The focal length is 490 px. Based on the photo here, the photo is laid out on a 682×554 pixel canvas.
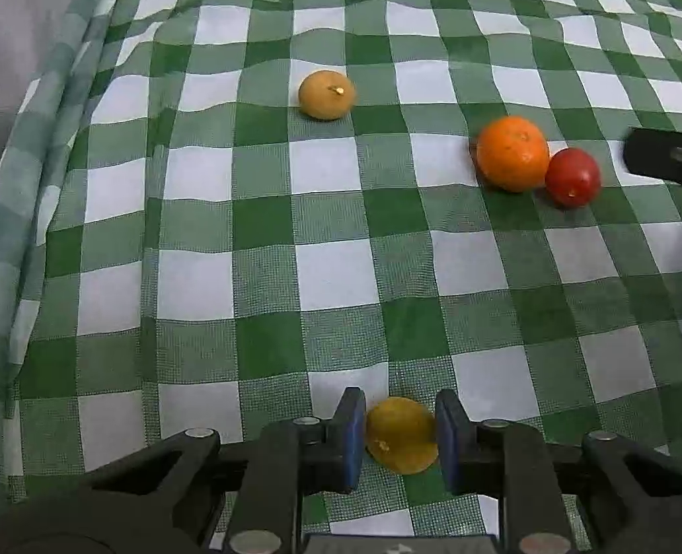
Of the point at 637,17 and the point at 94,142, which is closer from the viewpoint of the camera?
the point at 94,142

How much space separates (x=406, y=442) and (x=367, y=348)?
0.194ft

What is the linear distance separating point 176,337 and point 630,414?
0.20 metres

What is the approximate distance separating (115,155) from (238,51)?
9.5 cm

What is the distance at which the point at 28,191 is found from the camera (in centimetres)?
19.9

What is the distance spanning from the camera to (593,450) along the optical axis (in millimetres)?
83

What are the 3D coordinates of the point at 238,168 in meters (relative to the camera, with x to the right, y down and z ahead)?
(-0.050, -0.052, 0.231)

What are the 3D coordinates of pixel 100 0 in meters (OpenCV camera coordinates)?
(-0.178, -0.195, 0.281)

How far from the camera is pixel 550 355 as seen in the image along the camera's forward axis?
0.20m

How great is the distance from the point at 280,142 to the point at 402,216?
0.236ft

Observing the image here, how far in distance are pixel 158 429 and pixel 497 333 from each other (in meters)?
0.14

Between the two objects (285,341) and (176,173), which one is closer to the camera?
(285,341)

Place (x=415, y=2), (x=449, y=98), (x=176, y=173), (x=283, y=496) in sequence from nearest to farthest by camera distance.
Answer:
(x=283, y=496), (x=176, y=173), (x=449, y=98), (x=415, y=2)

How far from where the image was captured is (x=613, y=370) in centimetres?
19.1

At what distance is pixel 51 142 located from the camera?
22.4 centimetres

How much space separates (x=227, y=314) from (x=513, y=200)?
147 millimetres

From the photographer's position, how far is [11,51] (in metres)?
0.20

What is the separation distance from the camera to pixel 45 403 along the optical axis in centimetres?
17.3

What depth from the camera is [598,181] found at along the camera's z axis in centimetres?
22.2

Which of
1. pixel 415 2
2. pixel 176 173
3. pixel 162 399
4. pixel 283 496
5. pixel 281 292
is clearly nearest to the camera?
pixel 283 496

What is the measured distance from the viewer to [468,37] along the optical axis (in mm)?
279

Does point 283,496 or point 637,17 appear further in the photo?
point 637,17

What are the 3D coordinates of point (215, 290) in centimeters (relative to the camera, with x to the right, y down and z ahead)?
(-5.3, 0.6, 20.3)
